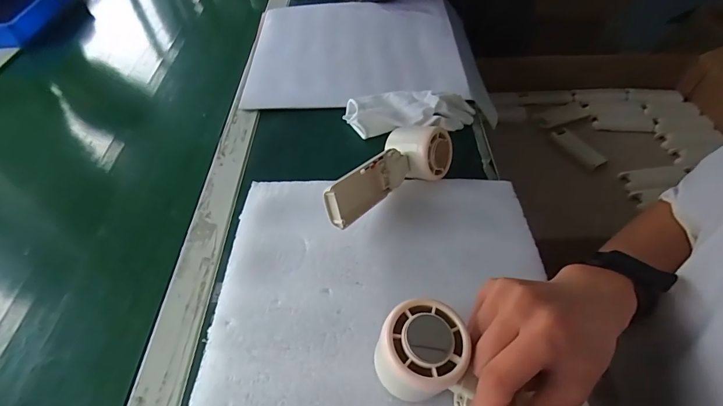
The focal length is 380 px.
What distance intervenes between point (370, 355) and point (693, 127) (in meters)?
0.77

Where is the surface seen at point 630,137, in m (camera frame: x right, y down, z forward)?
(0.497, -0.121, 0.712)

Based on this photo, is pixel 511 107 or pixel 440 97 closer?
pixel 440 97

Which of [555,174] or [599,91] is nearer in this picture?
[555,174]

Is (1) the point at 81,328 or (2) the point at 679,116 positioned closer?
(1) the point at 81,328

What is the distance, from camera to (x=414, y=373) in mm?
228

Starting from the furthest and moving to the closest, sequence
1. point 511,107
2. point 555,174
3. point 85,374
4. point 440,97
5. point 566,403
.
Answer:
1. point 511,107
2. point 555,174
3. point 440,97
4. point 85,374
5. point 566,403

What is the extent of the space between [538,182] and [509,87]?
0.779 feet

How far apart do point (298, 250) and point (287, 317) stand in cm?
6.6

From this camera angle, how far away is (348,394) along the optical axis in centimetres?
26.9

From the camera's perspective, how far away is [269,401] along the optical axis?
10.51 inches

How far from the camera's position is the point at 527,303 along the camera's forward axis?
23.4 centimetres

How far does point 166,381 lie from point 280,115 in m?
0.34

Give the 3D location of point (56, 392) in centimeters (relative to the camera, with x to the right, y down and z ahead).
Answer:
(-24.6, 15.3, 31.0)

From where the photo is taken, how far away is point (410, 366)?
9.07 inches

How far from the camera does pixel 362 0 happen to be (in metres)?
0.72

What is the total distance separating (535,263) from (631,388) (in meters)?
0.12

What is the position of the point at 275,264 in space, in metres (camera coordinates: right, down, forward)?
(-0.077, 0.054, 0.342)

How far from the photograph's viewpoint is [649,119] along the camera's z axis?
73.1 centimetres

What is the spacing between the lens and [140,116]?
4.202 ft

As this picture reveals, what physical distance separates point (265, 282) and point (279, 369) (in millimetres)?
76

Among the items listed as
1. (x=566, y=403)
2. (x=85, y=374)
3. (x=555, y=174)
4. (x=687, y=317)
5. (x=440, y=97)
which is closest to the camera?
(x=566, y=403)

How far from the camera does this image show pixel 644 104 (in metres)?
0.76
